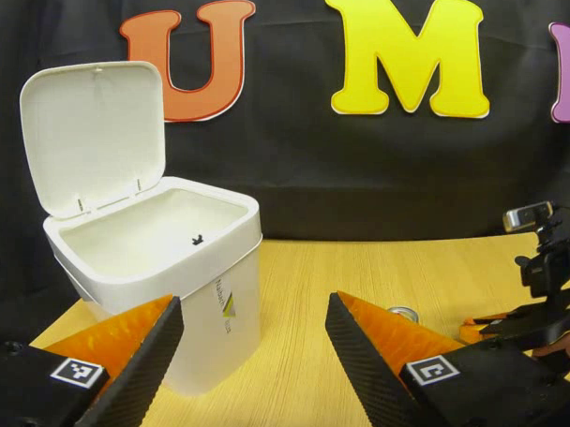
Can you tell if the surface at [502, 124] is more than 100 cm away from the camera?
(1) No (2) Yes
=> (1)
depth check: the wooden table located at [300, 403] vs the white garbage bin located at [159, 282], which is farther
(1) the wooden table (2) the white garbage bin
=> (1)
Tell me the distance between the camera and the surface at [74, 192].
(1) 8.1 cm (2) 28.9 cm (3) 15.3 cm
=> (2)
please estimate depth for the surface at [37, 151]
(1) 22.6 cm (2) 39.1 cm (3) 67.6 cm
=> (1)
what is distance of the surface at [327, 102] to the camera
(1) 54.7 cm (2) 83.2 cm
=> (1)
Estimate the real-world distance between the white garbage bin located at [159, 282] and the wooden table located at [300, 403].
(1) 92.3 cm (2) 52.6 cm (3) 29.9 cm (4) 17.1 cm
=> (3)
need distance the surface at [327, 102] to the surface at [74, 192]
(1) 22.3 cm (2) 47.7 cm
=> (2)
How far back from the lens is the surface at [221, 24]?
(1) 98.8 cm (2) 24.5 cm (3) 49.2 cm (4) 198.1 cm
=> (3)
